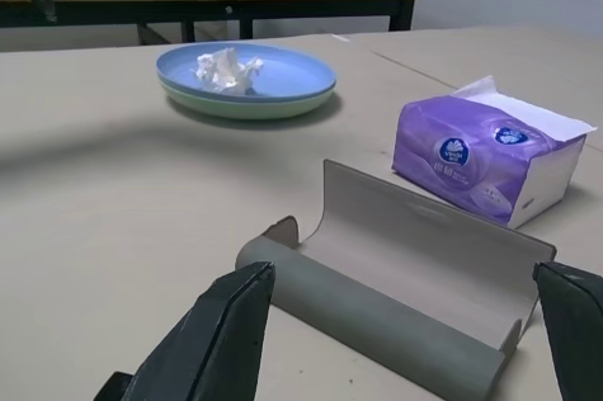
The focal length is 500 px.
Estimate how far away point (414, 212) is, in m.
0.30
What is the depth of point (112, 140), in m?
0.43
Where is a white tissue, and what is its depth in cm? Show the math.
Location: (220, 71)
Endpoints: (198, 66), (255, 74)
Size in the image = √((255 − 198)² + (74 − 66)²) = 58 px
True size ≈ 5.5 cm
Distance = focal length × true size / size in the image = 500 × 5.5 / 58 = 47.4 cm
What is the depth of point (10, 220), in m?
0.32
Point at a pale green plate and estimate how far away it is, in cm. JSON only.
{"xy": [205, 105], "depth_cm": 48.2}
